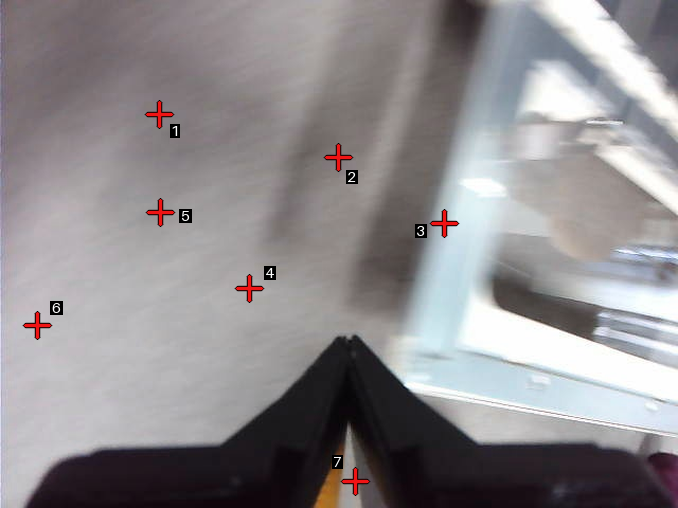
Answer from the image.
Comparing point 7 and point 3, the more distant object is point 7.
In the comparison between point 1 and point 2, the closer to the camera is point 1.
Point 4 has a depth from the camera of 20.9 centimeters.
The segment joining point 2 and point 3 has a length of 6.4 centimeters.
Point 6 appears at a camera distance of 17.1 centimeters.
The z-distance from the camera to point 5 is 18.6 centimeters.
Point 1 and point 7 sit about 20.1 centimeters from each other.
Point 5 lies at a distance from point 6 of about 5.8 centimeters.
